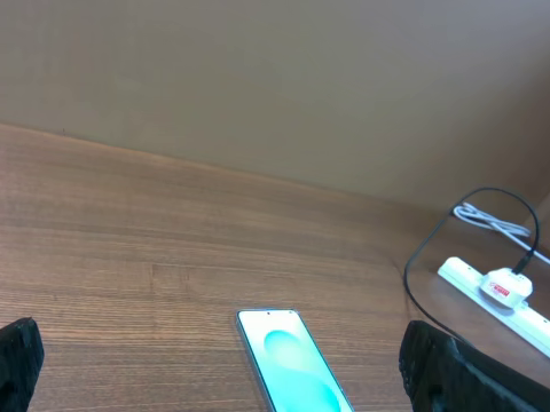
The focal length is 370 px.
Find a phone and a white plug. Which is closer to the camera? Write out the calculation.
Phone: pixel (301, 388), depth ~ 30.2 cm
White plug: pixel (505, 285), depth ~ 49.5 cm
Depths: 30.2 < 49.5
Closer: phone
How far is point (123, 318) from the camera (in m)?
0.315
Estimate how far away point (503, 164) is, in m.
0.812
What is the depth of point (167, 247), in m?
0.419
